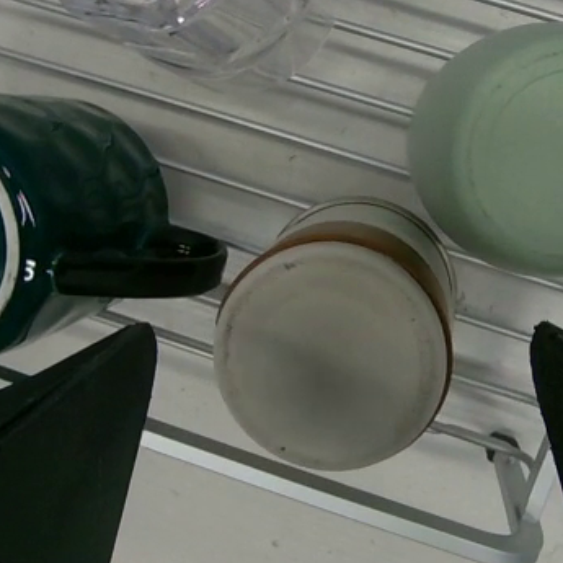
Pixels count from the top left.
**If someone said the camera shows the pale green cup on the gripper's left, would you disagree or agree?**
disagree

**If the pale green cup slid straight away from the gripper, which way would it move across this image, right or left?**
right

